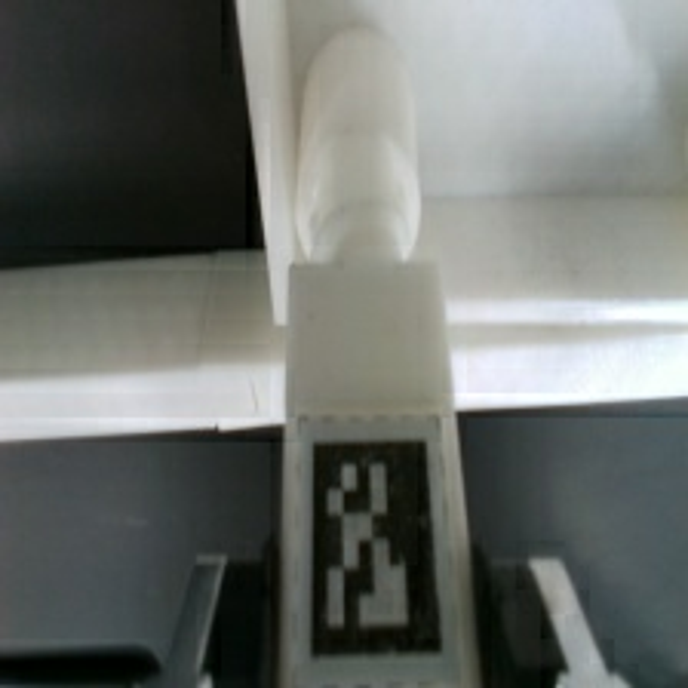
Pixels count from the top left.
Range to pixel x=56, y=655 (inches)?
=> Around 14.3in.
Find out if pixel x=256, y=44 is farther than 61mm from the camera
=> Yes.
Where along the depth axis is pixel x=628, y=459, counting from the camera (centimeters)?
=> 23.9cm.
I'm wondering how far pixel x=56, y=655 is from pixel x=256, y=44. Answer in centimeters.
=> Looks like 36.6cm.
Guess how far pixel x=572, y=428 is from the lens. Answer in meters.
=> It's 0.228m away.
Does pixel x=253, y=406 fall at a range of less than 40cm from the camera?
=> Yes.
